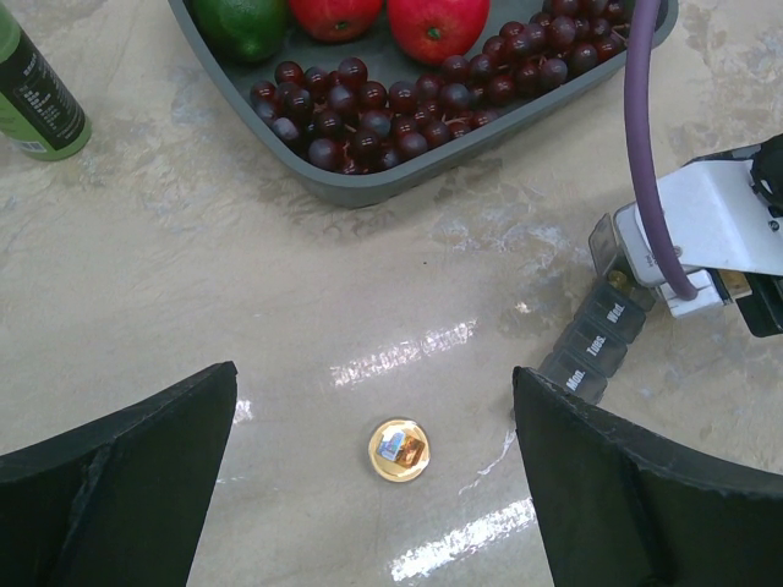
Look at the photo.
Operator: Say how far the tool tip is from the gold lid at (398, 443). A rough figure will do. Say it as you would aloud.
Robot: Fifteen centimetres
Operator: Is the bottle at (42, 119) leftwards compared to the claw? Reply YES or NO.
Robot: YES
Operator: How much more must the gripper move forward for its fingers to be level with the bottle at (42, 119)? A rough figure will do. Say it as you would aloud.
Robot: Twenty centimetres
